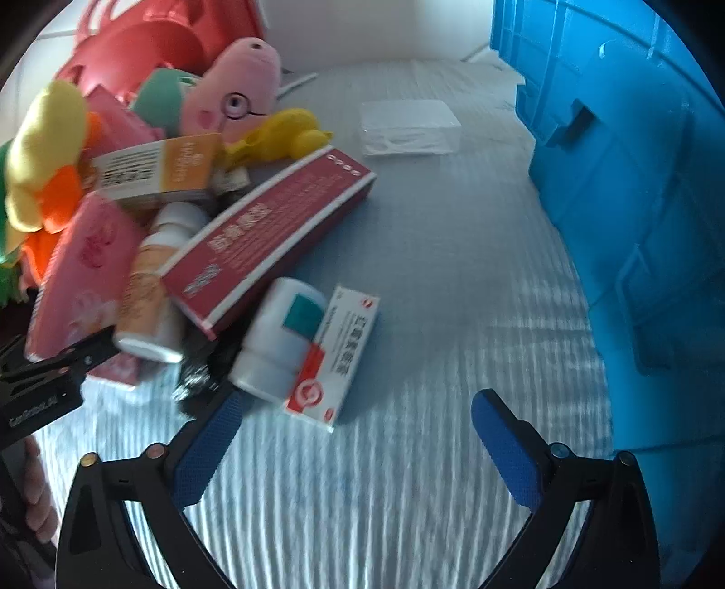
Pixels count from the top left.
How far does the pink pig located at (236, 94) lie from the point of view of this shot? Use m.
0.154m

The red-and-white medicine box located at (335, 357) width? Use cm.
2.4cm

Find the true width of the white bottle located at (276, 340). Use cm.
3.1cm

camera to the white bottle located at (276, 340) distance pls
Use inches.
5.0in

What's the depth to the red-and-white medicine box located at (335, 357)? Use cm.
13.4cm

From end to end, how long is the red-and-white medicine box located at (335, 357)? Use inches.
2.7in

